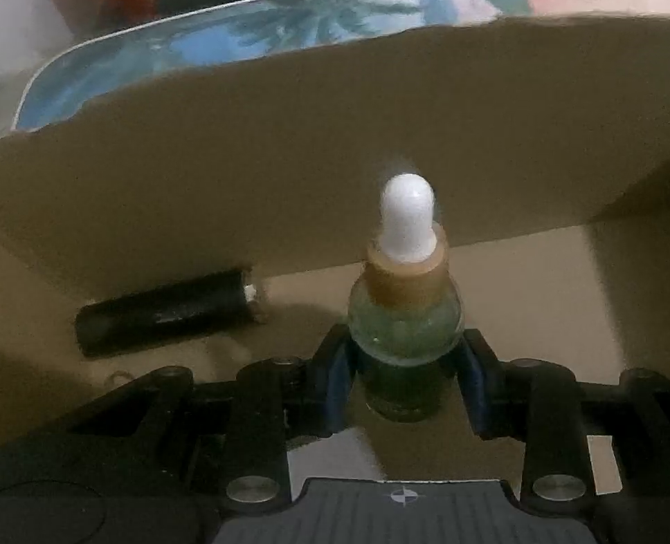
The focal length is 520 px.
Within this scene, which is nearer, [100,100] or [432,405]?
[100,100]

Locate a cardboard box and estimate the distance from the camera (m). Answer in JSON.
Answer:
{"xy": [336, 121], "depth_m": 0.134}

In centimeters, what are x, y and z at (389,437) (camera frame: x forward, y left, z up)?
(18.3, -1.9, -6.1)

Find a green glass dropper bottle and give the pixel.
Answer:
(405, 307)

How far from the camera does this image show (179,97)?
0.12 meters

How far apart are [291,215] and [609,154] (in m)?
0.11

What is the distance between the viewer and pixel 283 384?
10.3cm

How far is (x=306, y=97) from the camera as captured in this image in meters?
0.12

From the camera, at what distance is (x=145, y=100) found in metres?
0.12

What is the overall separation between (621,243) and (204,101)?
17.4 cm

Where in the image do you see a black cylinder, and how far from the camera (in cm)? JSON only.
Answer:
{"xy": [169, 311], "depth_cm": 19.2}

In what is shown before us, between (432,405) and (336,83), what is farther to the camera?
(432,405)

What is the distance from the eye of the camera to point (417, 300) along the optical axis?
0.11m

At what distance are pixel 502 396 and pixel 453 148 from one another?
3.19 inches

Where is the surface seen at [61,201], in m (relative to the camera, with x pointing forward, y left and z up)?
(0.152, 0.090, 0.021)

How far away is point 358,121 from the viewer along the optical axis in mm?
135

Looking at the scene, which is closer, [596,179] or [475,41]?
[475,41]

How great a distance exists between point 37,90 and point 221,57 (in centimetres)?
13.4

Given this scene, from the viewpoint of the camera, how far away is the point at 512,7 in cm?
25.0

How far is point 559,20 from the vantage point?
10.6 centimetres
